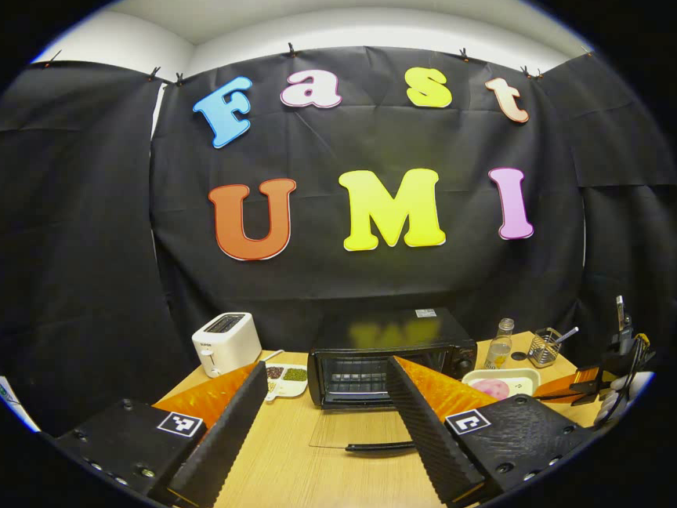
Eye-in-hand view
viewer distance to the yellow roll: Not visible.
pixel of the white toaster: (226, 342)
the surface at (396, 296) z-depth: 29.4 inches.
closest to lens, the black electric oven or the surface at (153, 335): The black electric oven.
